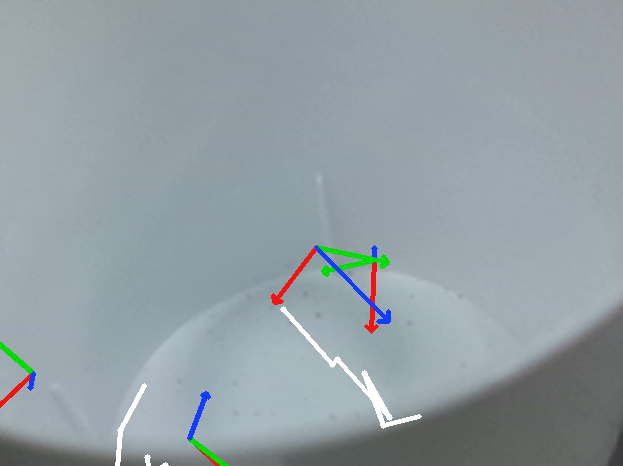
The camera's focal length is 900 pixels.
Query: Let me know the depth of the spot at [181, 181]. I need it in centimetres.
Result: It's about 11.4cm away.
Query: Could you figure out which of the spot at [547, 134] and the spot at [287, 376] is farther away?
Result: The spot at [287, 376], I'd say.
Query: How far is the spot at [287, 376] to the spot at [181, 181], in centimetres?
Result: Estimated: 3.0cm.
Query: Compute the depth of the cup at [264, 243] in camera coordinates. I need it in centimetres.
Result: It's 12.5cm away.
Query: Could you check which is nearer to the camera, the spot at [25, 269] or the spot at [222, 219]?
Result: The closer one is the spot at [25, 269].
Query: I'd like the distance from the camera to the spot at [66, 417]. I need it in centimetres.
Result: The spot at [66, 417] sits about 10.8cm away.
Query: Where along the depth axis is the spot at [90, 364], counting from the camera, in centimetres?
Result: Around 11.3cm.
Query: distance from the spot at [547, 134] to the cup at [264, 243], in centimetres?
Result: The distance is about 4.5cm.
